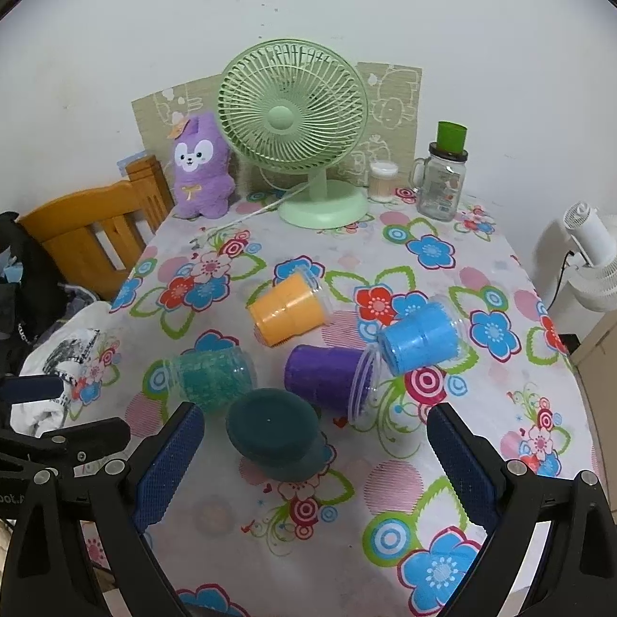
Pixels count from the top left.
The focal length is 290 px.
Prompt: In a depth visualization where nearer surfaces are drawn brighter, which would appear darker, the orange cup seen at (x=289, y=311) or the dark teal cup seen at (x=277, y=439)?
Response: The orange cup.

Prompt: If the purple plush toy were shoved to the left across the picture, would it head toward the middle or the edge?
Response: The edge.

Prompt: Someone told to hand over the right one of the purple plush toy and the green desk fan, as seen in this photo, gives the purple plush toy. Was that wrong?
Response: Yes.

Prompt: Seen from the reverse side of a transparent slide of this photo, which side of the orange cup seen at (x=289, y=311) is the blue cup seen at (x=422, y=337) on: left or right?
Response: Left.

Prompt: A helper must lay a rope straight from the camera to one object. Which requires the shortest rope, the purple plush toy or the purple cup seen at (x=327, y=378)?
Response: The purple cup.

Prompt: The arm sets a ruler down so it separates the green lid from the dark teal cup seen at (x=277, y=439). Which side of the ruler is the dark teal cup seen at (x=277, y=439) on in the image, right or left?
Response: Left.

